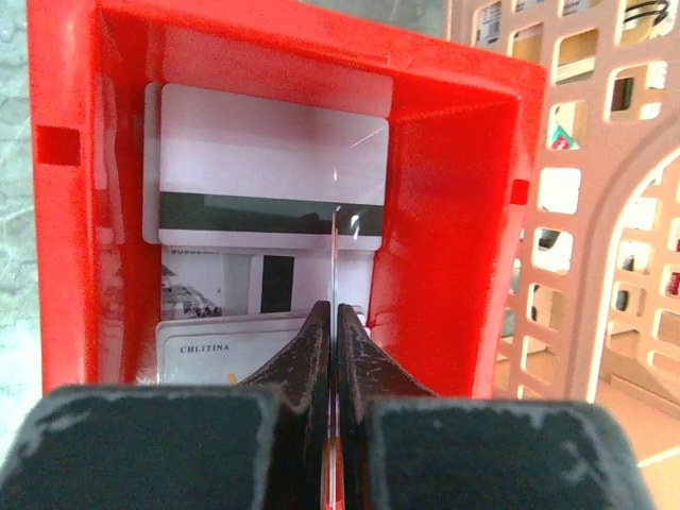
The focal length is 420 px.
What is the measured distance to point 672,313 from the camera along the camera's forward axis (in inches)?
7.31

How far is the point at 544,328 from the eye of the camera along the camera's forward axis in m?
0.145

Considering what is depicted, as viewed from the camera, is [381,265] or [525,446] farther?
[381,265]

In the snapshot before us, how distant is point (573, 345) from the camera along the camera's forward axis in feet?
0.446

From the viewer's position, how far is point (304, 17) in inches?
3.47

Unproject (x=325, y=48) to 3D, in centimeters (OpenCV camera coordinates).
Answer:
(-0.3, -4.6, 9.2)

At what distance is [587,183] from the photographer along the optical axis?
12.8 cm

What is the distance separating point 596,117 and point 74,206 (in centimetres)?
14.0

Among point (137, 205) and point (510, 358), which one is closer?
point (137, 205)

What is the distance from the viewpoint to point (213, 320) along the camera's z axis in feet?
0.533

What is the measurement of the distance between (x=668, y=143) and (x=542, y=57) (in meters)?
0.053

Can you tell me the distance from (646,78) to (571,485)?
20.9cm

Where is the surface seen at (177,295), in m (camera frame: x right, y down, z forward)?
(-0.062, 0.015, 0.160)

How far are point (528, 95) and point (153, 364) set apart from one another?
0.156 m

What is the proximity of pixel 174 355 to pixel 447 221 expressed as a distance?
0.366ft

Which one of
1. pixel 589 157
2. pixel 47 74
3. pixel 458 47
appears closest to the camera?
pixel 47 74

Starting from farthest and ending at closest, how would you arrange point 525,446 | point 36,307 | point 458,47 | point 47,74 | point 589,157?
1. point 36,307
2. point 589,157
3. point 458,47
4. point 47,74
5. point 525,446

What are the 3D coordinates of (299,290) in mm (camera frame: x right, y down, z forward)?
(-17, 14, 175)

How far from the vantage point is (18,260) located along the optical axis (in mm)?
142

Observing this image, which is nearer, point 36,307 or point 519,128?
point 519,128

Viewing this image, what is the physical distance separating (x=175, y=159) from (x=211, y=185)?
0.048 feet

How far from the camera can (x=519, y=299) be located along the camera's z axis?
154 mm

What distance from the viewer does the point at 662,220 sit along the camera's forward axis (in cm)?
18.4
